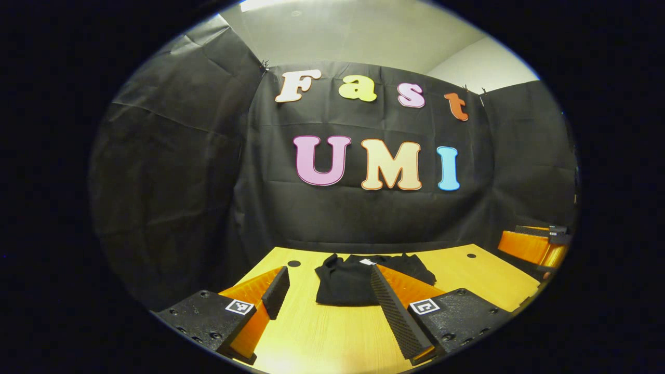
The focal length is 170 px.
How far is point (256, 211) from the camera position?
0.85 metres

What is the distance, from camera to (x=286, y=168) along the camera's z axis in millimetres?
828

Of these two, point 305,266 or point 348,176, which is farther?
point 348,176

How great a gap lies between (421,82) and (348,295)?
132.1 cm

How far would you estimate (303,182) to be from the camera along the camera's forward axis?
0.83 m

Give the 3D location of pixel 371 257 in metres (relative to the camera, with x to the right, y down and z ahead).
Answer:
(0.152, 0.307, 0.583)

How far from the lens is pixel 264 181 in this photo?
0.85 metres

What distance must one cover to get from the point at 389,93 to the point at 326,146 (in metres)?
0.54

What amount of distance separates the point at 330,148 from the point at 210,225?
0.72 m

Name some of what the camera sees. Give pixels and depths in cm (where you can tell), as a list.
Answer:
- wooden table [322, 337]
- black garment [347, 283]: 42.4 cm

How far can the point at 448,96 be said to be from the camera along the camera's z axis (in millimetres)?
721

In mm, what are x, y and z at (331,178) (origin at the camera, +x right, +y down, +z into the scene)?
(-4, -56, 814)

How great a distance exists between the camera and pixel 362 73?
795 mm

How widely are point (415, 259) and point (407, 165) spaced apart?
1.696 ft

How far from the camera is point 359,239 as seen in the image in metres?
0.82

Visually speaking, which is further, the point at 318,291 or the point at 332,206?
the point at 332,206

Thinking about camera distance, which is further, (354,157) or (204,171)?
(354,157)

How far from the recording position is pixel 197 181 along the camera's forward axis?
1.616 feet
